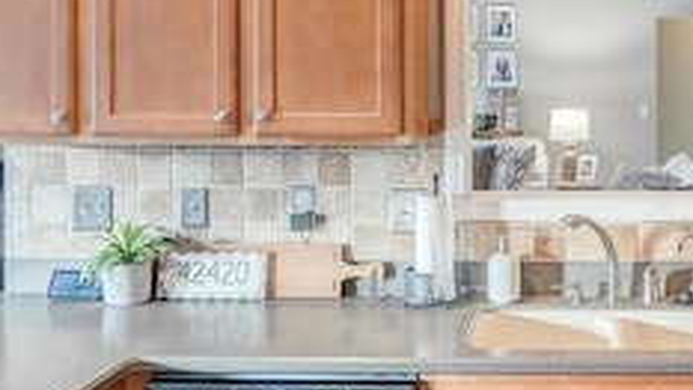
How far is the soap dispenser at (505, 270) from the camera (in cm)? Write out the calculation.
Edge pixels: (502, 233), (501, 307)
Actual span ≈ 19.5 cm
Apparent span = sqrt((502 - 501)^2 + (307 - 233)^2) = 74 px
Focal length ≈ 1310 px
Depth = focal length * actual span / apparent span = 1310 * 19.5 / 74 = 345.2 cm
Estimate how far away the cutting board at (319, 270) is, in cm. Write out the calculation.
Edge pixels: (268, 270), (383, 270)
Actual span ≈ 31.0 cm
Apparent span = 383 - 268 = 115 px
Depth = focal length * actual span / apparent span = 1310 * 31.0 / 115 = 353.1 cm
